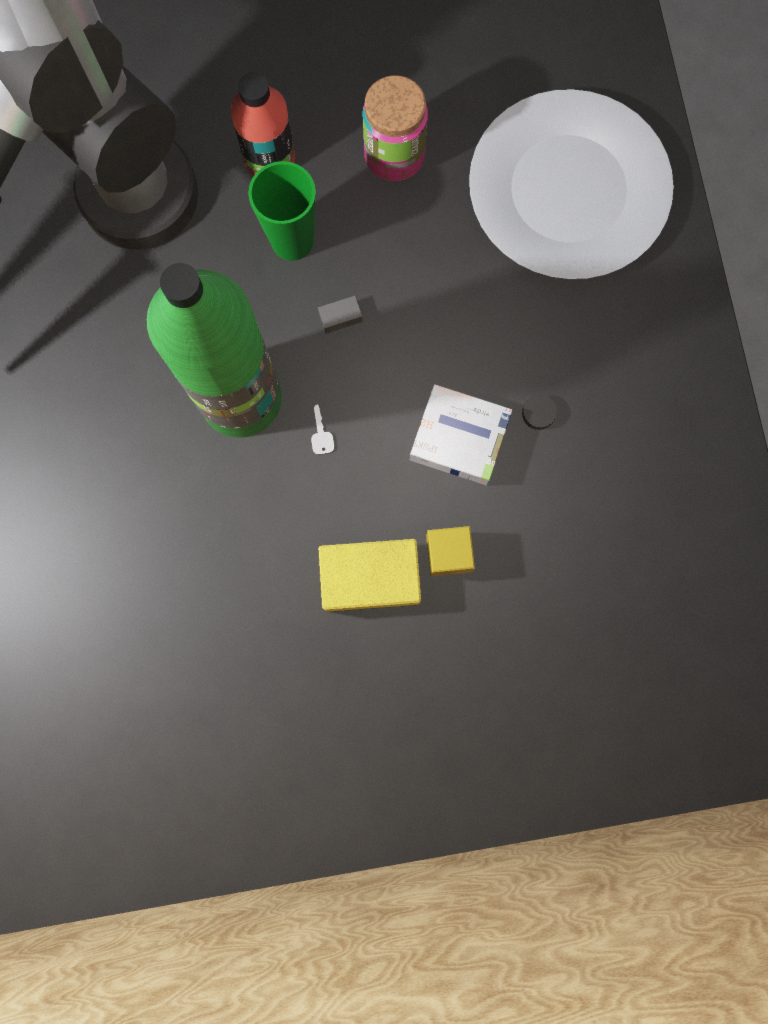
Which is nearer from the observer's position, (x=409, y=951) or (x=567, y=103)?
(x=409, y=951)

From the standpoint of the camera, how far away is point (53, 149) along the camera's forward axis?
1093 millimetres

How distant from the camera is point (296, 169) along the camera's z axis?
974 mm

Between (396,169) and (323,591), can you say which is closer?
(323,591)

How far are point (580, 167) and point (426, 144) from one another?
173mm

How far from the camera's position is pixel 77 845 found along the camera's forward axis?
96.8cm

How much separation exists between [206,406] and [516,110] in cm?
49.3

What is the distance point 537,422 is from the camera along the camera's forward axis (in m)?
1.027

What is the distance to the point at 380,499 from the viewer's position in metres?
1.025

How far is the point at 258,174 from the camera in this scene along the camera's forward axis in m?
0.970

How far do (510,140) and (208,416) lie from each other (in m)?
0.459

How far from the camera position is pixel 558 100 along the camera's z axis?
1085mm

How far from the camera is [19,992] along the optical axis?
2.375ft

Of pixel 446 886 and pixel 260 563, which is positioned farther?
pixel 260 563

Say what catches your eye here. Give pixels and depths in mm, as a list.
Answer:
- bottle (261,123): 984 mm
- block (340,314): 1041 mm

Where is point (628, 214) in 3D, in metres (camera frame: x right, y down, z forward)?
(0.268, -0.326, 1.070)

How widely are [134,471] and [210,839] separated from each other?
0.384m

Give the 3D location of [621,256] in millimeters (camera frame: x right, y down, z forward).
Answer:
(257, -276, 1054)
